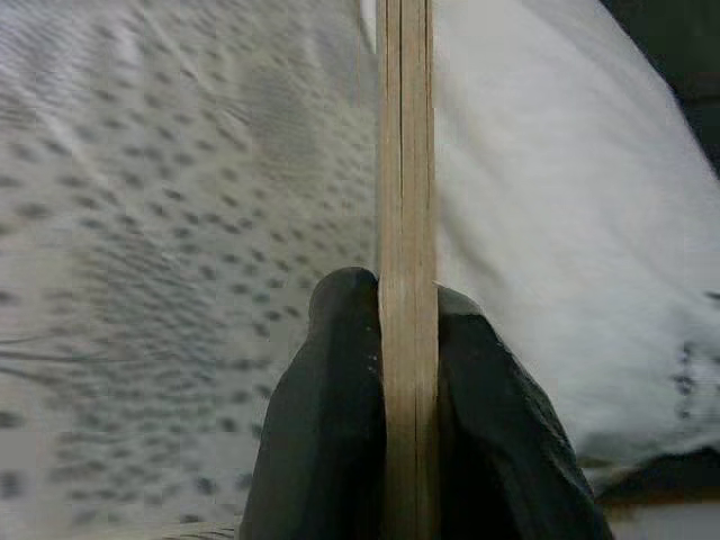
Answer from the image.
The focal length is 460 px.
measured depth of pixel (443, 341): 7.0 cm.
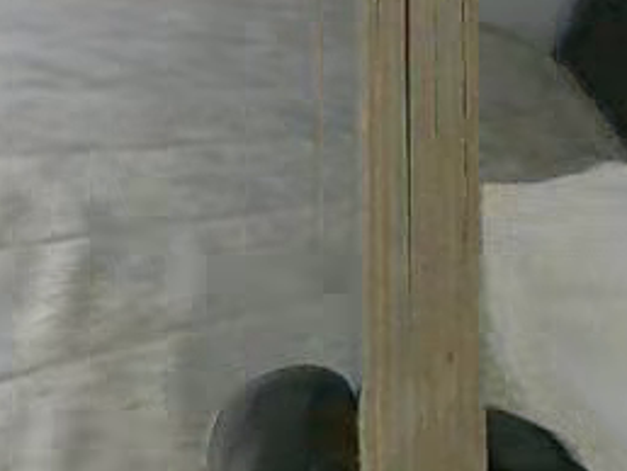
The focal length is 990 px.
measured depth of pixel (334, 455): 7.4 cm.
